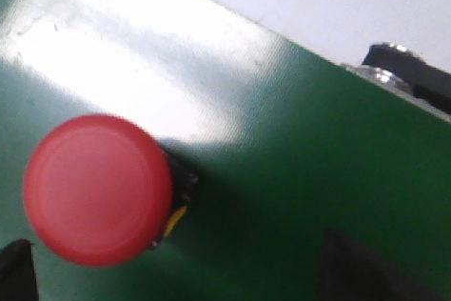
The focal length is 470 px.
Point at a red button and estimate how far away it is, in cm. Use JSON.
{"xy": [98, 177], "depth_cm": 11.0}
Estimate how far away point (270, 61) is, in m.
0.188
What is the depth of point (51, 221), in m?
0.110
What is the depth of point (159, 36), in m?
0.192
